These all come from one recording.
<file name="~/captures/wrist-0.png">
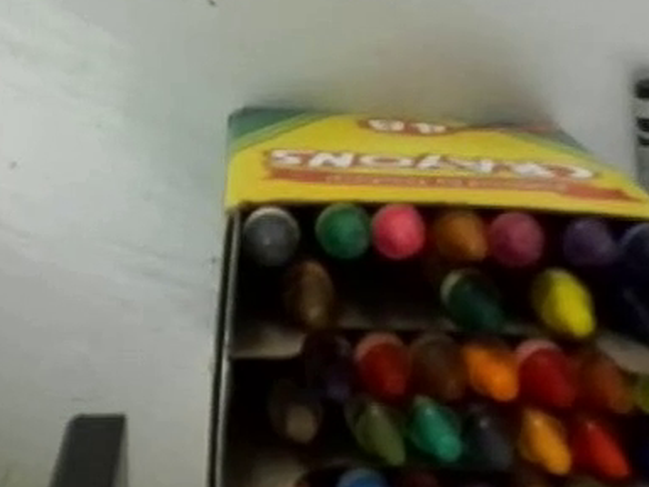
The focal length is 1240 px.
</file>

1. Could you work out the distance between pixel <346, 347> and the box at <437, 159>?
~2.0 inches.
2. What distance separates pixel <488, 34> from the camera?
~10.6 inches.
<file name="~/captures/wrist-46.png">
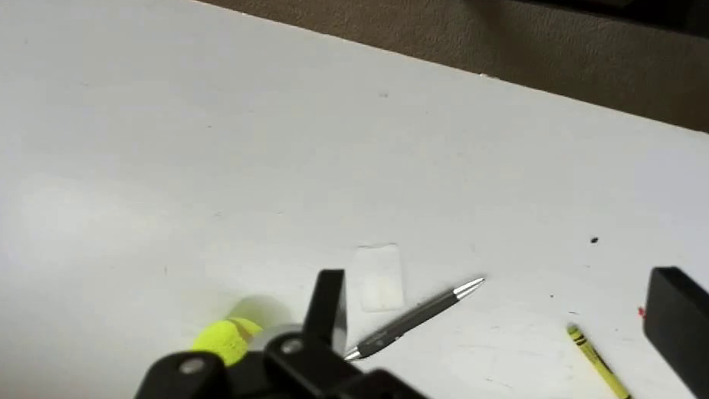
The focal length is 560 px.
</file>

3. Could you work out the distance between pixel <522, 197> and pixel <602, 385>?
~6.2 inches.
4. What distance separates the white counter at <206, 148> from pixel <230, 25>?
~3.8 inches.
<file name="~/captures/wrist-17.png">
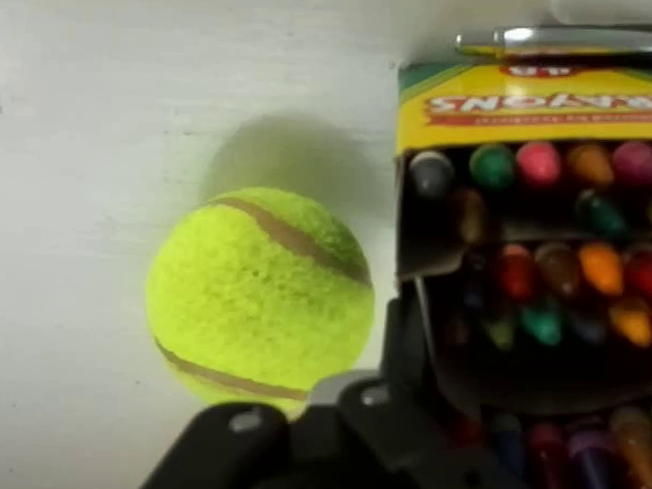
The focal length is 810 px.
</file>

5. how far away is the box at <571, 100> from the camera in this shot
~6.9 inches.
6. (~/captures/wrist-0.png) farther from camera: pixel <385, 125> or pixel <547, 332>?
Pixel <385, 125>.
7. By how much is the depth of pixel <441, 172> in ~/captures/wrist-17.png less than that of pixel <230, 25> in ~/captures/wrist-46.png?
11.4 inches.
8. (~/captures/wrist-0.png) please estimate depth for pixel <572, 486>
~7.3 inches.
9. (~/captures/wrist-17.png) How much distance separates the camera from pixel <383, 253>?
~10.0 inches.
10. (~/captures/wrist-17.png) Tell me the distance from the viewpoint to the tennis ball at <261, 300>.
~8.1 inches.
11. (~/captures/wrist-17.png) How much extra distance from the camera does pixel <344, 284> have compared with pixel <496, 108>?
~1.7 inches.
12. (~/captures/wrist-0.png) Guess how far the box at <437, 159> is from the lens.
~8.8 inches.
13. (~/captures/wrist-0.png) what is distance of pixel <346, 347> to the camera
~7.3 inches.
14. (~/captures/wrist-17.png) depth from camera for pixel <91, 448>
~12.2 inches.
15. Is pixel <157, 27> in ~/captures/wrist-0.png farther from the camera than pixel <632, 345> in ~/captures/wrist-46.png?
No.
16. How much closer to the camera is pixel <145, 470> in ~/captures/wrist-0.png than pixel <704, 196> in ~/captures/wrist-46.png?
3.6 inches.
